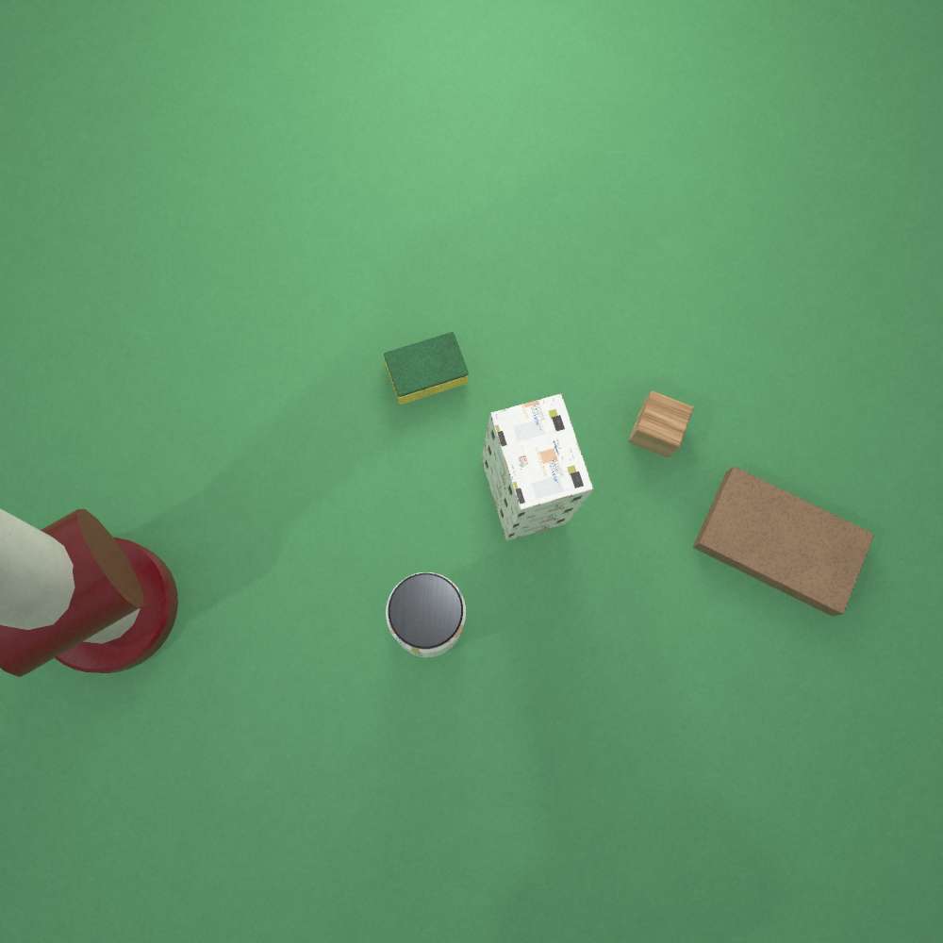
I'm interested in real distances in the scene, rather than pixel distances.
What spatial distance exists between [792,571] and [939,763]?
25.8 cm

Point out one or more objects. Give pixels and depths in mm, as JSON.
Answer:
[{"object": "jar", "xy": [425, 614], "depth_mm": 824}, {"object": "cube", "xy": [661, 424], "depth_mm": 982}]

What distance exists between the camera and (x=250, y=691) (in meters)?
0.946

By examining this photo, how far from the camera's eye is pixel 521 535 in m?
0.986

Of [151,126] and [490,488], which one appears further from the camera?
[151,126]

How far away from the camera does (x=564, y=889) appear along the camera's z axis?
910mm

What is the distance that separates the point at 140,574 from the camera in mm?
937

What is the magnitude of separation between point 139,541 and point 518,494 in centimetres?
44.6

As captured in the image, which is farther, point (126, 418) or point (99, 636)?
point (126, 418)

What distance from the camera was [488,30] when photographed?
1.159 m

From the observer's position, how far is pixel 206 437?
1.012 metres

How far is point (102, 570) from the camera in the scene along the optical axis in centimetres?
77.1

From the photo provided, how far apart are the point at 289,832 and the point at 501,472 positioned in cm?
43.4

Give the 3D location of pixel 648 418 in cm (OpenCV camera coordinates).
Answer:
(19.8, -6.0, 98.4)

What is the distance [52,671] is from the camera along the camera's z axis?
0.943 metres

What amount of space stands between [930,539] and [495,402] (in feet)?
1.729

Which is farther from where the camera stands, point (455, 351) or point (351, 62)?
point (351, 62)

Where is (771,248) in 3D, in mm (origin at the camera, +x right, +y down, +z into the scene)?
(375, -279, 1097)
